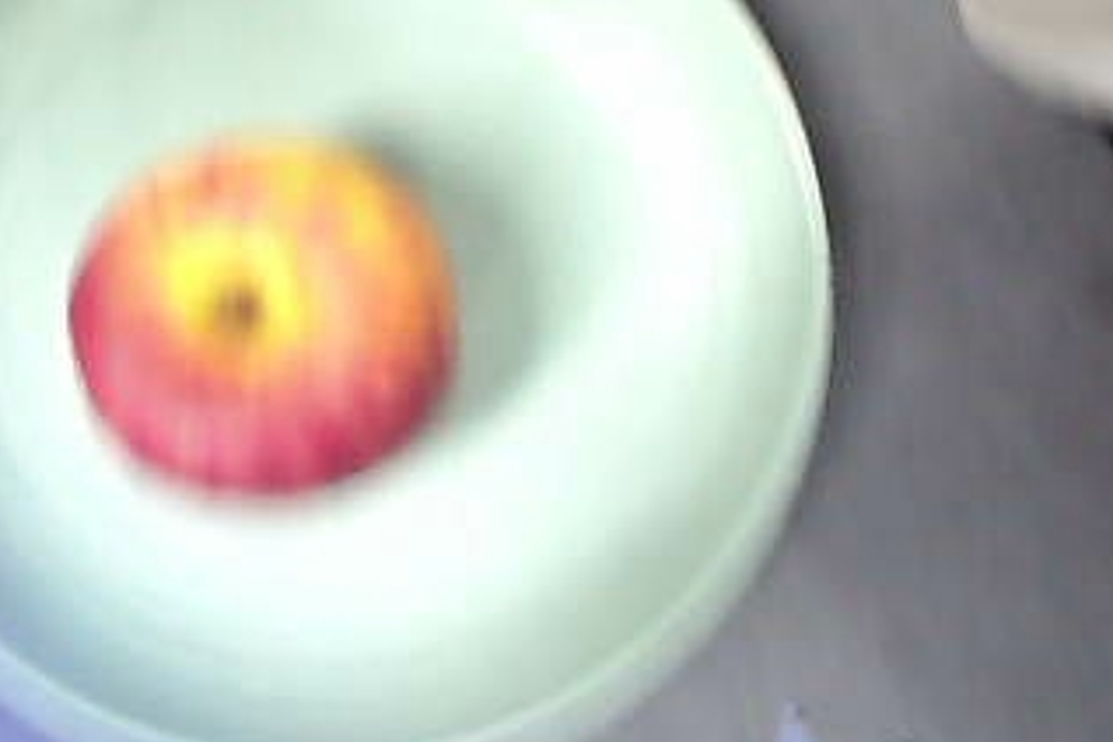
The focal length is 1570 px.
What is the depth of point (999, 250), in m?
0.327
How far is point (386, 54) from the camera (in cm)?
32.6
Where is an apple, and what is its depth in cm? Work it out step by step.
Position in the image: (264, 292)
Opposite edges: (71, 315), (453, 315)
Size in pixels = 453 - 71 = 382 px
Actual size ≈ 6.7 cm
Distance from the camera = focal length * actual size / size in pixels = 1570 * 6.7 / 382 = 27.5 cm
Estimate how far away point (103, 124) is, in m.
0.329
